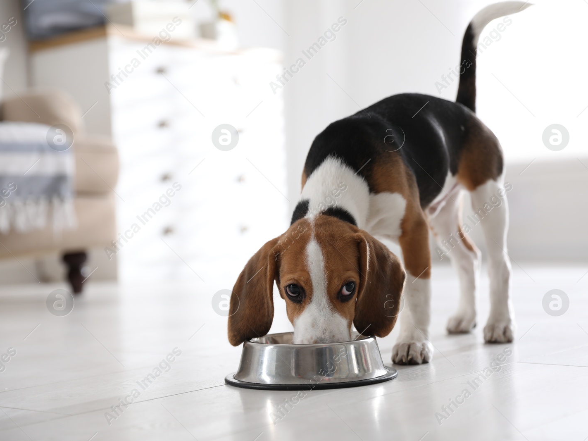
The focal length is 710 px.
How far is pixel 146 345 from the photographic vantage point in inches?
107

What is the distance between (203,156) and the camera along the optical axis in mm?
6397

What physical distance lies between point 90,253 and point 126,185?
2.54 ft

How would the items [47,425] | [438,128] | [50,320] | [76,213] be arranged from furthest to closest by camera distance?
[76,213], [50,320], [438,128], [47,425]

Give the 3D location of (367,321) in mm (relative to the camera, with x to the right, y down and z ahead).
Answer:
(196, 269, 1870)

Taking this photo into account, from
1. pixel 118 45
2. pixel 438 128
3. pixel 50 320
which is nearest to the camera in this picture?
pixel 438 128

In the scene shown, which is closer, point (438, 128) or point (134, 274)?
point (438, 128)

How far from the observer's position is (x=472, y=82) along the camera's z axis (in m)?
2.80

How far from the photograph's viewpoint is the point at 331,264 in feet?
5.72

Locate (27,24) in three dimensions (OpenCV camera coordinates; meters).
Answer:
(-2.46, -1.81, 6.56)

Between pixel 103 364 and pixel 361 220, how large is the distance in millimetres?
981

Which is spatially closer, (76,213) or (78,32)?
(76,213)

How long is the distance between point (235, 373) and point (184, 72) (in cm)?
471

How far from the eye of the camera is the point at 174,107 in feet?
20.4

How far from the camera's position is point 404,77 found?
593 centimetres

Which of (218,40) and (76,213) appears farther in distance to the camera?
(218,40)

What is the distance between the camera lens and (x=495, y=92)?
6.45m

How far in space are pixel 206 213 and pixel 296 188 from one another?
1308mm

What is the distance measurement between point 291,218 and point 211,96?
15.0ft

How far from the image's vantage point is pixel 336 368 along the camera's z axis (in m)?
1.73

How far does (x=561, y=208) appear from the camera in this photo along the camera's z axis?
6.73m

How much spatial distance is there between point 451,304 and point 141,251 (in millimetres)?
3038

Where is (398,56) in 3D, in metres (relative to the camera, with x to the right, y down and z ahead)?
(0.87, -1.37, 5.85)
